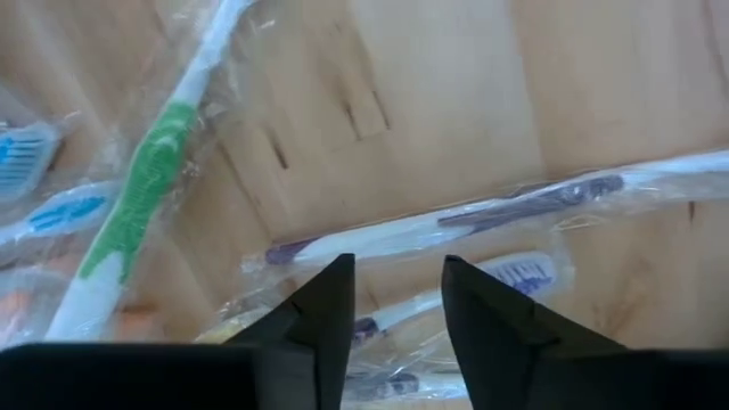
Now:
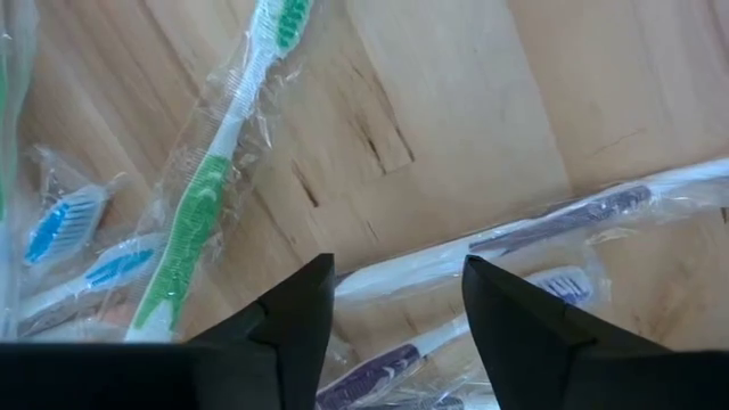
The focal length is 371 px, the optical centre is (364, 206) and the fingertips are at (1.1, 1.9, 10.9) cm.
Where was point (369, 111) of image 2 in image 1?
[347, 71]
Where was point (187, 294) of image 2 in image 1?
[140, 247]
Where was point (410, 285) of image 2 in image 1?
[374, 256]
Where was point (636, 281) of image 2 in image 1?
[599, 271]
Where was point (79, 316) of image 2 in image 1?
[19, 262]
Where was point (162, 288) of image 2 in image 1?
[112, 238]
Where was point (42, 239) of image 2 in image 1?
out of view
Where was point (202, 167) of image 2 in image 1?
[163, 114]
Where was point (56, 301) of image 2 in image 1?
out of view
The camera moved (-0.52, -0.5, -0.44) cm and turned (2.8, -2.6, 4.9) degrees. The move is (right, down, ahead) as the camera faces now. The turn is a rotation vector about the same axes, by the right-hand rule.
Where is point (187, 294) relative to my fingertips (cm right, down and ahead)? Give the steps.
In image 1: (140, 247)
Lens distortion: small
Without the rotation = (140, 247) rotated by (-2.8, 2.6, -4.9) degrees = (166, 282)
Shift in x = 166 - 187 = -21 px
Pixels from centre = 166 - 364 = -198 px
Depth = (focal length * move right - pixels from centre * move ahead) / shift = (371 * (-0.52) - (-198) * (-0.44)) / (-21) = (-192.92 - 87.12) / (-21) = -280.04 / (-21) = 13.3 cm
Right of the camera = (x - centre x) * depth / focal length = (187 - 364) * 13.3 / 371 = -6.3 cm
Down from the camera = (y - centre y) * depth / focal length = (294 - 206) * 13.3 / 371 = 3.2 cm
From the fingertips = (right, down, depth) - fingertips = (-6.3, 3.2, 13.3) - (1.1, 1.9, 10.9) = (-7.4, 1.3, 2.4) cm
Would closing now pinch that exact spot? no
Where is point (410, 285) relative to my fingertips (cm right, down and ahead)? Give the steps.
In image 1: (374, 256)
Lens distortion: small
Without the rotation = (374, 256) rotated by (-2.8, 2.6, -4.9) degrees = (396, 273)
Shift in x = 396 - 410 = -14 px
Pixels from centre = 396 - 364 = 32 px
Depth = (focal length * move right - pixels from centre * move ahead) / shift = (371 * (-0.52) - 32 * (-0.44)) / (-14) = (-192.92 - (-14.08)) / (-14) = -178.84 / (-14) = 12.8 cm
Right of the camera = (x - centre x) * depth / focal length = (410 - 364) * 12.8 / 371 = 1.6 cm
Down from the camera = (y - centre y) * depth / focal length = (285 - 206) * 12.8 / 371 = 2.7 cm
From the fingertips = (right, down, depth) - fingertips = (1.6, 2.7, 12.8) - (1.1, 1.9, 10.9) = (0.5, 0.8, 1.9) cm
Would closing now pinch that exact spot? maybe
